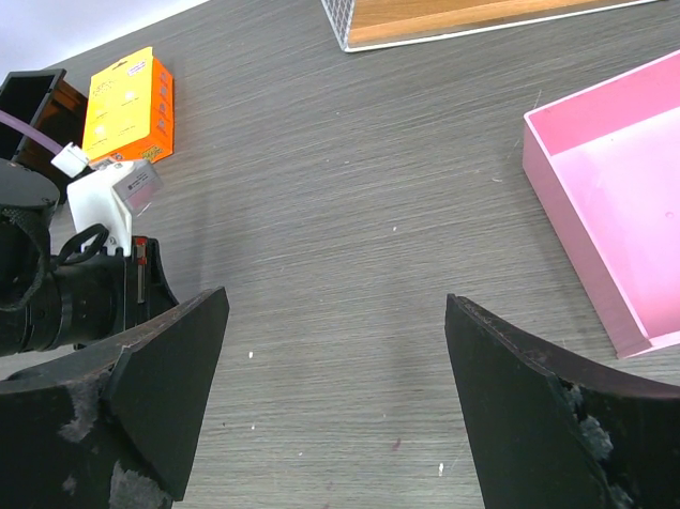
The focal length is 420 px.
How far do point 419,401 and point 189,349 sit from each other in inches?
9.45

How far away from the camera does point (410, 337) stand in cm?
33.5

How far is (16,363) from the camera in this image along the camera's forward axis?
482 millimetres

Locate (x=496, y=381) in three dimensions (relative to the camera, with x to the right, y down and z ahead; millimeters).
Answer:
(38, 31, 102)

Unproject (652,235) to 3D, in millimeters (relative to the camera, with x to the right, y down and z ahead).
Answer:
(224, -13, 296)

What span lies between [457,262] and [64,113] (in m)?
0.52

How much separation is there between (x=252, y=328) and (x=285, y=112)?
0.24 metres

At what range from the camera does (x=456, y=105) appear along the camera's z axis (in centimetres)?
39.2

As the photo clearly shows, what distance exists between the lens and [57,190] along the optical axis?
0.23 m

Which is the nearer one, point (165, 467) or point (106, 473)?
point (106, 473)

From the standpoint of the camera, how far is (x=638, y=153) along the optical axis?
31.8 cm

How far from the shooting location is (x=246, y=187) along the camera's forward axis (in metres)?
0.45

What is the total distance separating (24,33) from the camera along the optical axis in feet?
2.18

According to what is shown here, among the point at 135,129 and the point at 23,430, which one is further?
the point at 135,129

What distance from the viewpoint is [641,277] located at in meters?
0.29

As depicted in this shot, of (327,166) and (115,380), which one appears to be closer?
(115,380)

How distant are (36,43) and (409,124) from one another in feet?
2.18
